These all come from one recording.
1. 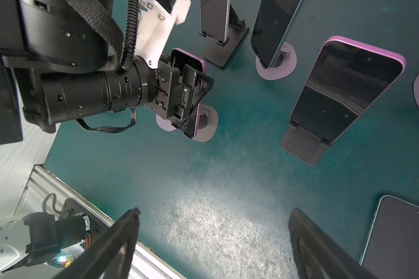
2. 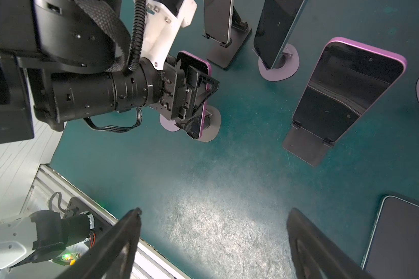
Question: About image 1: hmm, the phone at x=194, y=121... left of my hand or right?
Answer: left

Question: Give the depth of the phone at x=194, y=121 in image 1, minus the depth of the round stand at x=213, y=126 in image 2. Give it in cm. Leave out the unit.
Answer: -8.8

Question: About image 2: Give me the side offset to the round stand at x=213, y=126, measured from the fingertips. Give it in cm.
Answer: right by 0.5

